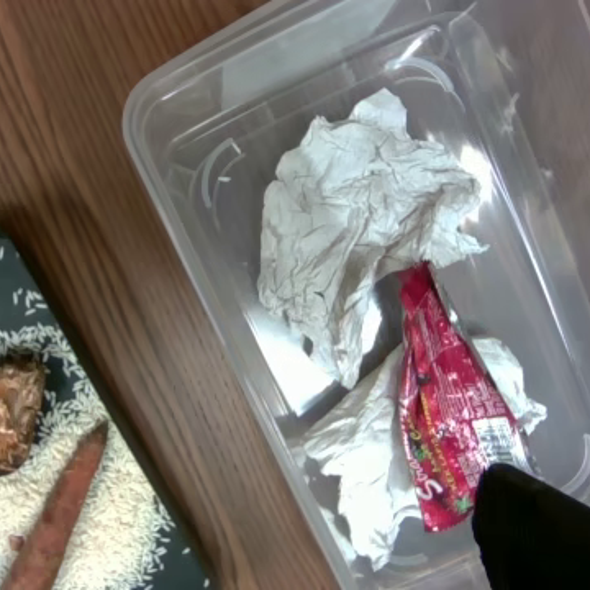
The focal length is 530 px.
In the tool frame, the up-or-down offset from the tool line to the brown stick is 18.4 cm down.
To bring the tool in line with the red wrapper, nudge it right.
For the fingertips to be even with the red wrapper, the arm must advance 14.5 cm.
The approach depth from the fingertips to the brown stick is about 12.2 cm.
